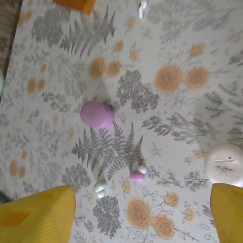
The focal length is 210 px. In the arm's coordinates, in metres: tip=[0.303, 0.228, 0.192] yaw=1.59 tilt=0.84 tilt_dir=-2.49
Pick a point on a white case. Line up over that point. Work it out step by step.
White case: at (228, 165)
Where the gripper would land: (221, 173)
Gap right in the picture ~ 0.008 m
Gap up in the picture ~ 0.009 m
Picture right, in the arm's axes = (cos(yaw), sin(yaw)) = (cos(1.59), sin(1.59)) = (-0.019, 1.000)
Picture up, in the arm's axes = (-sin(yaw), cos(yaw)) = (-1.000, -0.019)
Move = gap right * picture right + gap up * picture up = 0.008 * (-0.019, 1.000) + 0.009 * (-1.000, -0.019) = (-0.009, 0.008) m
Goal = tip + move = (0.303, 0.228) + (-0.009, 0.008) = (0.294, 0.236) m
Length of the move = sqrt((-0.009)**2 + 0.008**2) = 0.012 m
Lined up before moving (within 0.02 m)? 0.012 < 0.02, so yes
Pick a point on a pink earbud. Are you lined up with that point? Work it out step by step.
Pink earbud: at (138, 175)
Where the gripper would land: (221, 173)
Gap right in the picture ~ -0.115 m
Gap up in the picture ~ -0.006 m
Picture right, in the arm's axes = (cos(yaw), sin(yaw)) = (cos(1.59), sin(1.59)) = (-0.019, 1.000)
Picture up, in the arm's axes = (-sin(yaw), cos(yaw)) = (-1.000, -0.019)
Move = gap right * picture right + gap up * picture up = -0.115 * (-0.019, 1.000) + (-0.006) * (-1.000, -0.019) = (0.008, -0.115) m
Goal = tip + move = (0.303, 0.228) + (0.008, -0.115) = (0.311, 0.113) m
Length of the move = sqrt(0.008**2 + (-0.115)**2) = 0.115 m
Lined up (within 0.02 m)? 0.115 >= 0.02, so no
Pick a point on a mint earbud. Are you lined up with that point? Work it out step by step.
Mint earbud: at (100, 187)
Where the gripper would land: (221, 173)
Gap right in the picture ~ -0.193 m
Gap up in the picture ~ -0.027 m
Picture right, in the arm's axes = (cos(yaw), sin(yaw)) = (cos(1.59), sin(1.59)) = (-0.019, 1.000)
Picture up, in the arm's axes = (-sin(yaw), cos(yaw)) = (-1.000, -0.019)
Move = gap right * picture right + gap up * picture up = -0.193 * (-0.019, 1.000) + (-0.027) * (-1.000, -0.019) = (0.031, -0.192) m
Goal = tip + move = (0.303, 0.228) + (0.031, -0.192) = (0.334, 0.036) m
Length of the move = sqrt(0.031**2 + (-0.192)**2) = 0.194 m
Lined up (within 0.02 m)? 0.194 >= 0.02, so no
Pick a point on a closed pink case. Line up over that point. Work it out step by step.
Closed pink case: at (96, 114)
Where the gripper would land: (221, 173)
Gap right in the picture ~ -0.175 m
Gap up in the picture ~ 0.085 m
Picture right, in the arm's axes = (cos(yaw), sin(yaw)) = (cos(1.59), sin(1.59)) = (-0.019, 1.000)
Picture up, in the arm's axes = (-sin(yaw), cos(yaw)) = (-1.000, -0.019)
Move = gap right * picture right + gap up * picture up = -0.175 * (-0.019, 1.000) + 0.085 * (-1.000, -0.019) = (-0.082, -0.177) m
Goal = tip + move = (0.303, 0.228) + (-0.082, -0.177) = (0.221, 0.051) m
Length of the move = sqrt((-0.082)**2 + (-0.177)**2) = 0.195 m
Lined up before moving (within 0.02 m)? 0.195 >= 0.02, so no
